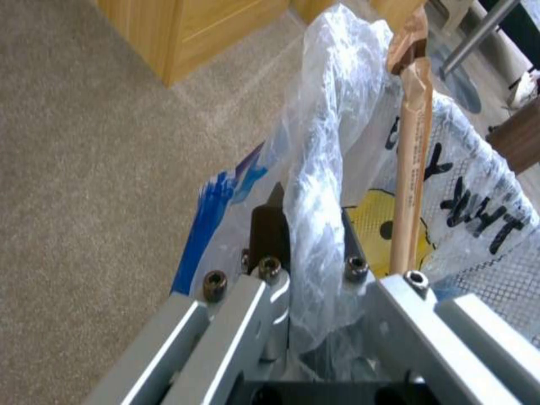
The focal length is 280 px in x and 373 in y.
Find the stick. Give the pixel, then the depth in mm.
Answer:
(411, 185), 170 mm

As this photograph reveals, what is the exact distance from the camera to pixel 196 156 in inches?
22.12

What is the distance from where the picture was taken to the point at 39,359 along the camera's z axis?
33.9 centimetres

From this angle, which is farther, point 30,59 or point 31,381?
point 30,59

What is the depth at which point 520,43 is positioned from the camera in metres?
2.293

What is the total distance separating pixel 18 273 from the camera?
36.3cm

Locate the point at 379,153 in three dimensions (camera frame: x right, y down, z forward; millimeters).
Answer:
(82, -26, 203)

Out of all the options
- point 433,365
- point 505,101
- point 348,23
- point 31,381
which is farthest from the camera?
point 505,101

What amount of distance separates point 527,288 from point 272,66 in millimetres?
718

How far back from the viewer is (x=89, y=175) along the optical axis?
17.78 inches

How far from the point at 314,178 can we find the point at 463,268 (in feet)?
0.660

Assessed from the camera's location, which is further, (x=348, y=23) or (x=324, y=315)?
(x=348, y=23)

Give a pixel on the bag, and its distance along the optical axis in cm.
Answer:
(332, 113), 10.9 cm

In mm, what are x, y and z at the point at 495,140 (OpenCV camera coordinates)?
(1197, -237, 1447)

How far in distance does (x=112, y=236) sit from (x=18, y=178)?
0.474ft

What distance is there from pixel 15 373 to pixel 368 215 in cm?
42.2

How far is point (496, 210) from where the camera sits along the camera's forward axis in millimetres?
204

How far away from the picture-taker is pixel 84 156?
0.460 m

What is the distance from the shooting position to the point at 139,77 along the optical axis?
570 mm
